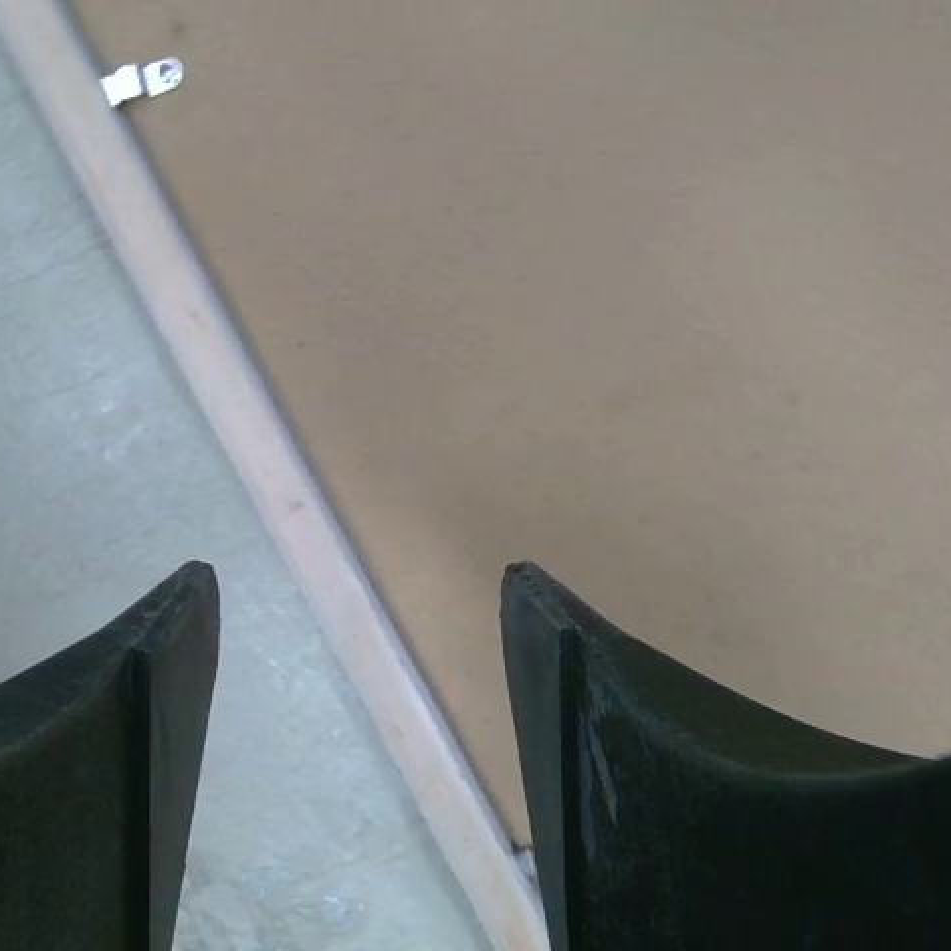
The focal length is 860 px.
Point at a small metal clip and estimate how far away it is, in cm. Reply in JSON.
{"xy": [143, 82], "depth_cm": 22.7}
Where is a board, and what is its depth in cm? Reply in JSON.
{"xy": [704, 298], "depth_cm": 22.1}
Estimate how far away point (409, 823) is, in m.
0.25
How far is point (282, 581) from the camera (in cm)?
24.4
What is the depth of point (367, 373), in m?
0.23
